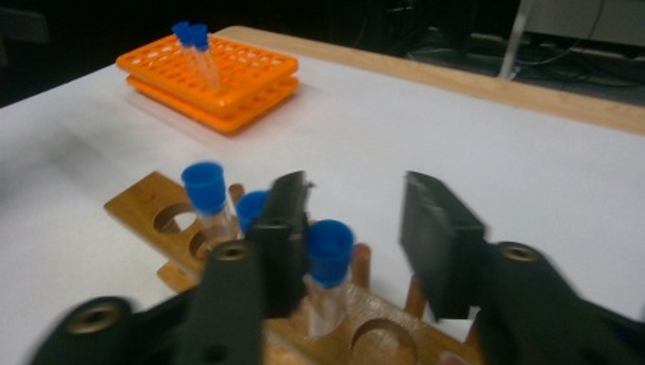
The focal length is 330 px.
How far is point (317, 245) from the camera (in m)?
0.085
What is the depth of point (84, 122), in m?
0.424
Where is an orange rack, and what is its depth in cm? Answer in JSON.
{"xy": [259, 79], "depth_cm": 36.5}
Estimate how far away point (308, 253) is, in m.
0.083
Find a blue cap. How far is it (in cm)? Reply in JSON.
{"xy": [330, 236], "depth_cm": 8.6}
